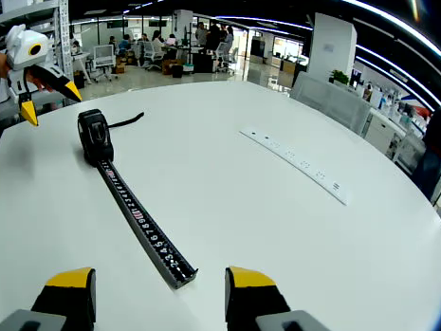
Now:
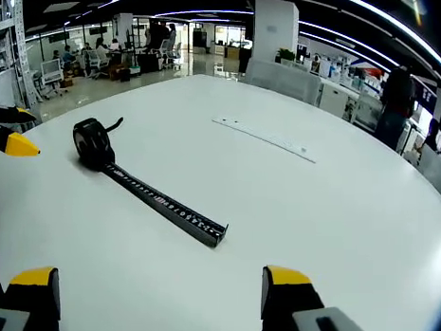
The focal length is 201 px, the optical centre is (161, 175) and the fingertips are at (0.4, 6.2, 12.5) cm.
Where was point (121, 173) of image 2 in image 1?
[113, 173]
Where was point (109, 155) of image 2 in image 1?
[106, 151]
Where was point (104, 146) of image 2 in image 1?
[102, 141]
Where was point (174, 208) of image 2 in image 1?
[148, 228]
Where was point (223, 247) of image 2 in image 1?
[187, 291]
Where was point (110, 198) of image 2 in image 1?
[94, 199]
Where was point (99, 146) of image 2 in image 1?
[95, 140]
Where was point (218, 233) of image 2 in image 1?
[184, 274]
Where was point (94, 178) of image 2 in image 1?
[87, 174]
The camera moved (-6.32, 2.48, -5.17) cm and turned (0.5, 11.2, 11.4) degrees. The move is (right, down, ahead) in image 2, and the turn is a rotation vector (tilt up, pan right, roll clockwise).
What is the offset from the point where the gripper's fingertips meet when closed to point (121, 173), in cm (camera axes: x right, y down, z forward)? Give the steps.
Match in image 1: (113, 173)
Lens distortion: small
Corrected for the turn = (113, 173) rotated by (-0.5, -11.2, -11.4) degrees = (70, 189)
Disparity in x = 70 - 121 = -51 px
Pixels from centre = 70 - 161 = -91 px
Depth = (focal length * move right - pixels from centre * move ahead) / disparity = (201 * (-6.32) - (-91) * (-5.17)) / (-51) = (-1270.32 - 470.47) / (-51) = -1740.79 / (-51) = 34.1 cm
Right of the camera = (x - centre x) * depth / focal length = (121 - 161) * 34.1 / 201 = -6.8 cm
Down from the camera = (y - centre y) * depth / focal length = (173 - 175) * 34.1 / 201 = -0.3 cm
Offset = (right, down, depth) - fingertips = (-6.8, -0.3, 34.1) - (0.4, 6.2, 12.5) = (-7.2, -6.5, 21.6) cm
Would the fingertips close on that exact spot? no
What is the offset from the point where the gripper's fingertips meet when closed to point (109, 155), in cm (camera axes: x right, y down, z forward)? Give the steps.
Match in image 1: (106, 151)
Lens distortion: small
Corrected for the turn = (106, 151) rotated by (-0.5, -11.2, -11.4) degrees = (57, 167)
Disparity in x = 57 - 109 = -52 px
Pixels from centre = 57 - 161 = -104 px
Depth = (focal length * move right - pixels from centre * move ahead) / disparity = (201 * (-6.32) - (-104) * (-5.17)) / (-52) = (-1270.32 - 537.68) / (-52) = -1808 / (-52) = 34.8 cm
Right of the camera ~ -9.2 cm
Down from the camera ~ -3.6 cm
Offset = (right, down, depth) - fingertips = (-9.2, -3.6, 34.8) - (0.4, 6.2, 12.5) = (-9.6, -9.8, 22.3) cm
Would the fingertips close on that exact spot? no
